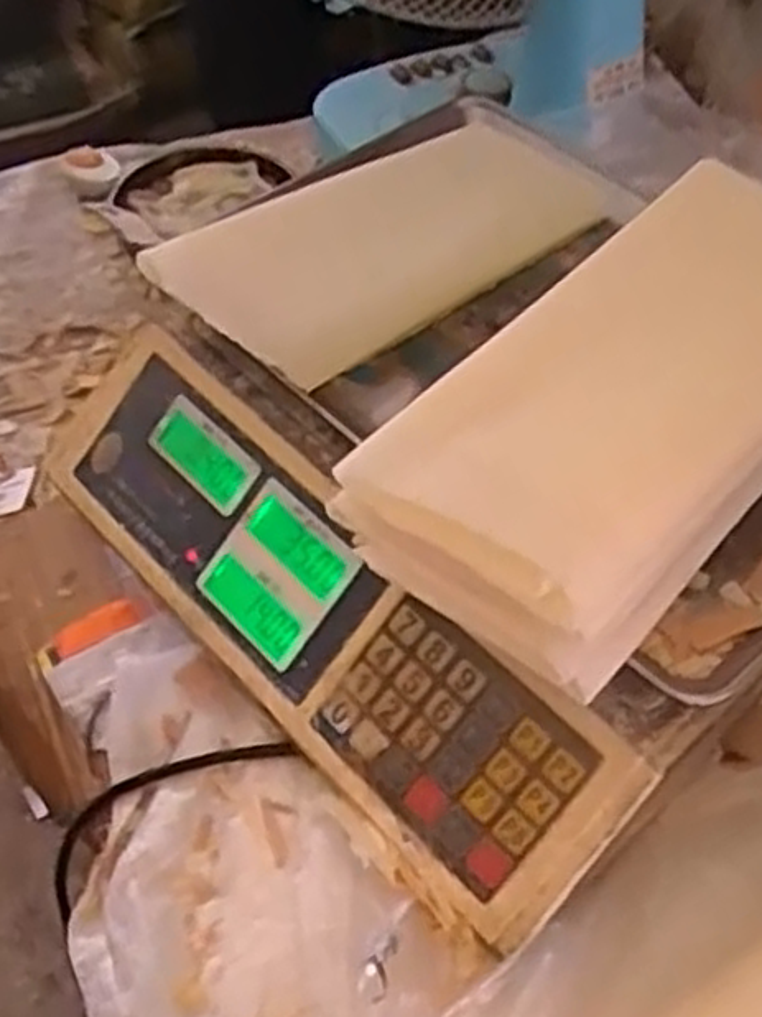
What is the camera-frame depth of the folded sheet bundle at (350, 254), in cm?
53.3
